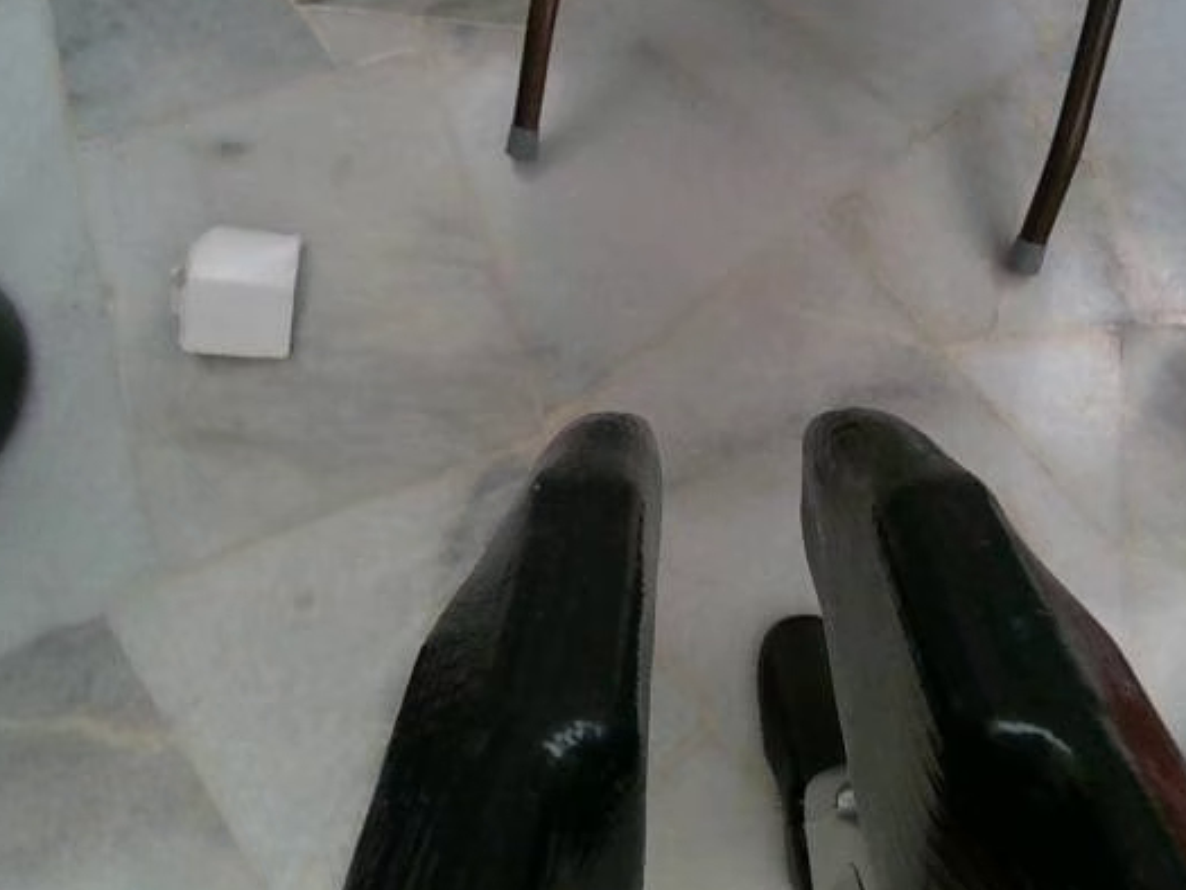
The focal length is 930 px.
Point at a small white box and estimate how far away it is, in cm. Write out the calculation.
Location: (238, 288)
Endpoints: (229, 356), (244, 228)
Apparent size = sqrt((244 - 229)^2 + (356 - 228)^2) = 129 px
Actual size: about 10.7 cm
Depth = focal length * actual size / apparent size = 930 * 10.7 / 129 = 77.1 cm
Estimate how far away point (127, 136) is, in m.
0.797
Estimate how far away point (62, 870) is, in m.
0.664
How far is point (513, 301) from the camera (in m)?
0.735
